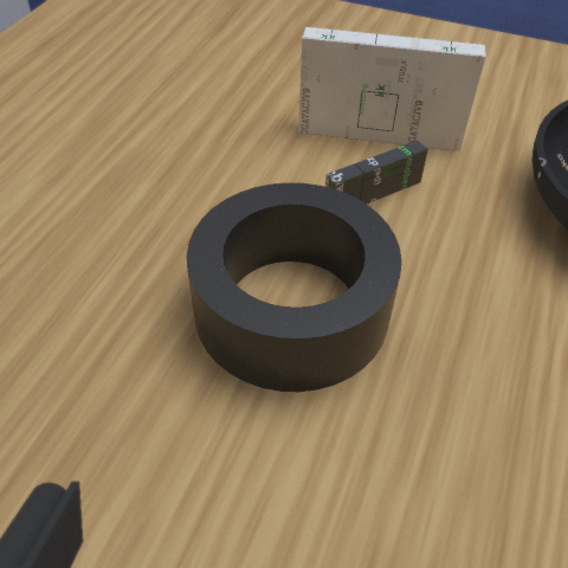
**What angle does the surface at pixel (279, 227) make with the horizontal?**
90 degrees

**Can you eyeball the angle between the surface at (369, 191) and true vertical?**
0 degrees

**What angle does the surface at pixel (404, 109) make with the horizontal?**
90 degrees

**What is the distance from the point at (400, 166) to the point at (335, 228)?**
9.1 cm

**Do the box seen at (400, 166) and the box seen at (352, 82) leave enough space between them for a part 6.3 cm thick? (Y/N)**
N

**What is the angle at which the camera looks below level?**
49 degrees

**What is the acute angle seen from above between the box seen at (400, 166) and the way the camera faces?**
59 degrees

